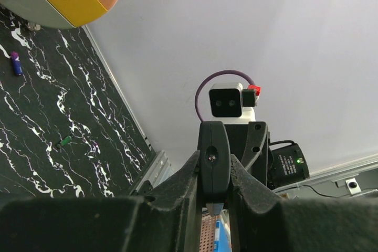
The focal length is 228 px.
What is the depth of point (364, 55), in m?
0.69
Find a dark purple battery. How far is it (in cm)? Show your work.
Location: (16, 62)
Edges: (13, 51), (19, 75)
Size in pixels = √((19 - 13)² + (75 - 51)²) = 25 px
Physical size ≈ 4.7 cm
Depth = focal length × physical size / size in pixels = 228 × 4.7 / 25 = 42.9 cm
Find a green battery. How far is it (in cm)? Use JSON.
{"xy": [64, 140], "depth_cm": 46.1}
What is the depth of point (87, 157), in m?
0.51
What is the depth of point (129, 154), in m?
0.67
